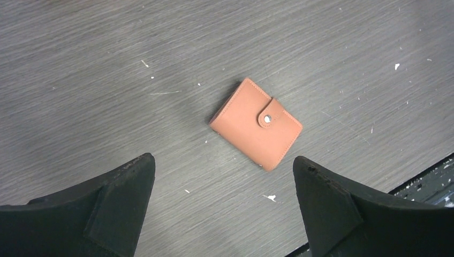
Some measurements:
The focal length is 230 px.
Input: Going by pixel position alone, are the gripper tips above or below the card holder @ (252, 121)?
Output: below
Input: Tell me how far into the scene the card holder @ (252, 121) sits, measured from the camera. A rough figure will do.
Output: ~29 centimeters
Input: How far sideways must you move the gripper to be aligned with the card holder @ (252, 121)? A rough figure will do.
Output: 3 centimeters right
